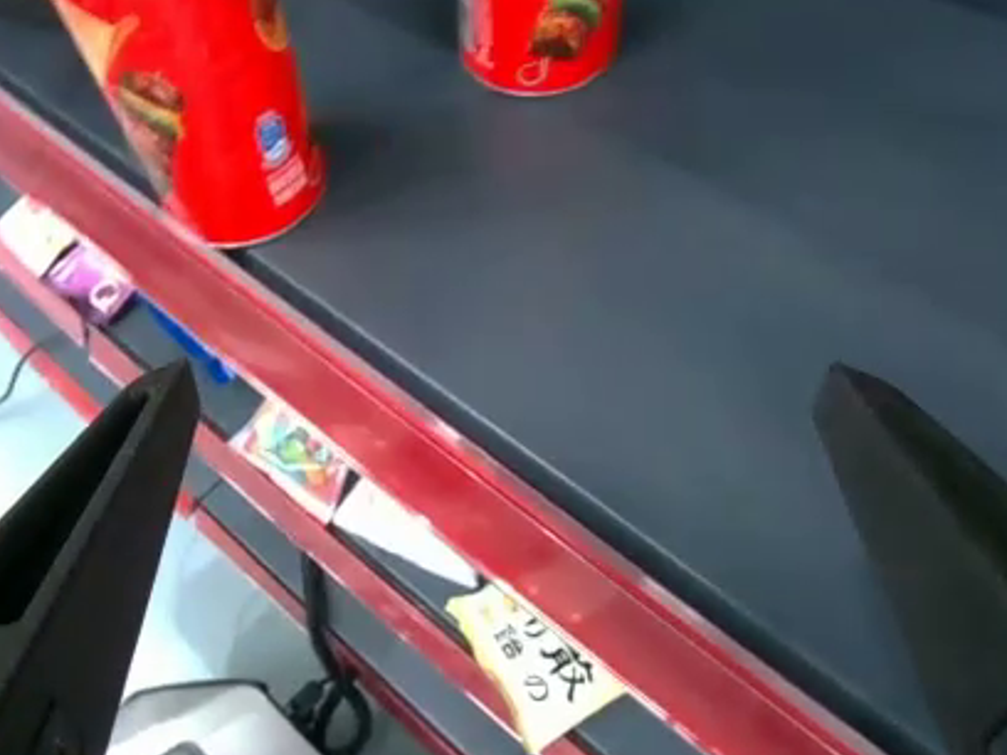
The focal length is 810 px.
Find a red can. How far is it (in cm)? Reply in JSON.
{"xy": [539, 18], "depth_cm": 30.0}
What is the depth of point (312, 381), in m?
0.29
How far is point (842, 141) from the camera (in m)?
0.30
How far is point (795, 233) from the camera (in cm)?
28.0
